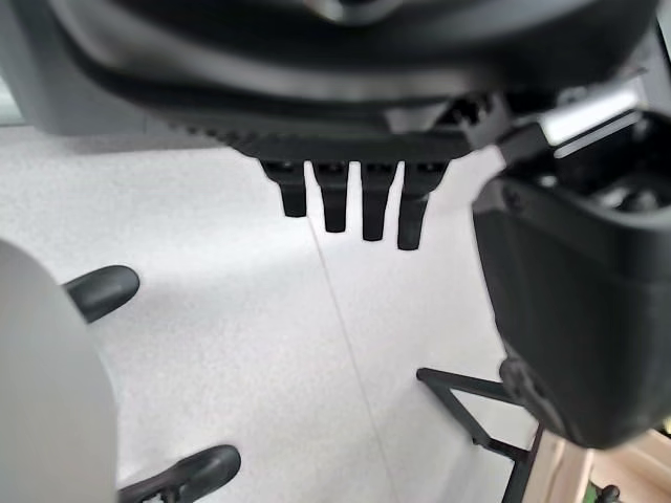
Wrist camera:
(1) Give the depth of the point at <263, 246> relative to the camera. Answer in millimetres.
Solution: 627 mm.
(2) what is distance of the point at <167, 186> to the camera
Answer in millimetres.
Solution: 547 mm.
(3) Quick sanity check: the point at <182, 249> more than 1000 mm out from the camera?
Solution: No.
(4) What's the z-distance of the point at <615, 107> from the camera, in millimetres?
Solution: 63 mm.
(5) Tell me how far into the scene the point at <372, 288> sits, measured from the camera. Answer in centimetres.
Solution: 76.8 cm.
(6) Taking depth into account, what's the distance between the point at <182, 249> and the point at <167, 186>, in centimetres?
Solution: 11.2 cm.
